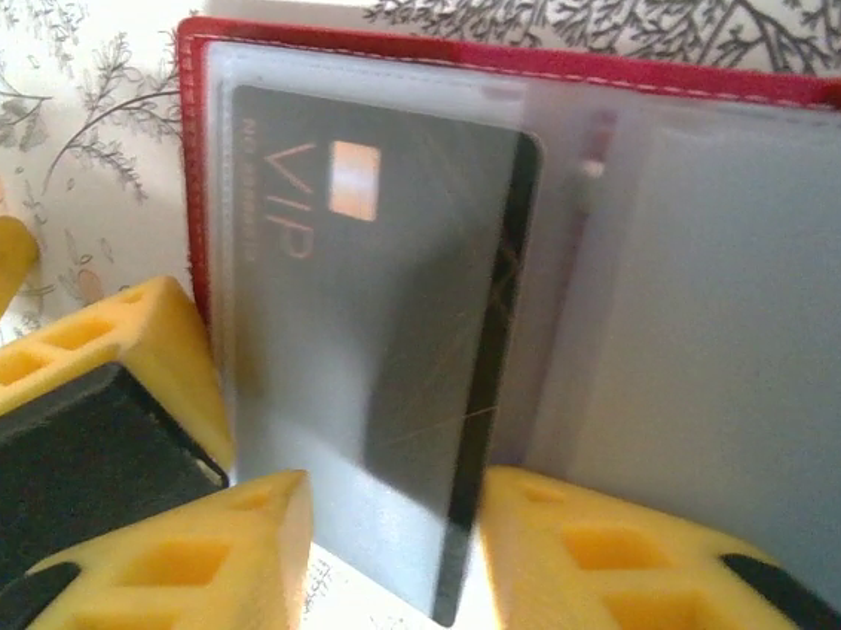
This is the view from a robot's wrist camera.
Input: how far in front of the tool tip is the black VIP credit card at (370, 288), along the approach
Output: 11 millimetres
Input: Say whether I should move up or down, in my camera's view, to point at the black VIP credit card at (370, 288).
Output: up
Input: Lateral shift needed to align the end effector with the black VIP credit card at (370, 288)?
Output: 4 millimetres left
